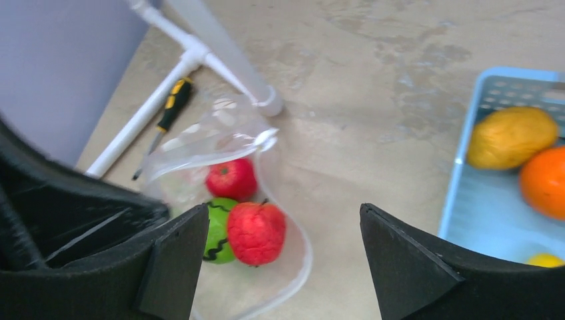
Question: If the photo were cut vertically halfway between the red apple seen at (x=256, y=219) and the orange fruit seen at (x=542, y=173), would the orange fruit seen at (x=542, y=173) be on the left or right piece?
Options: left | right
Answer: right

Question: Which way should I push the red apple to get it farther from the orange fruit seen at (x=542, y=173): right or left, from the camera's view?
Options: right | left
Answer: left

Question: Sliding the blue basket seen at (x=491, y=223) straight sideways out of the frame, which way is the longer trip, left or right?
Options: right | left
Answer: left

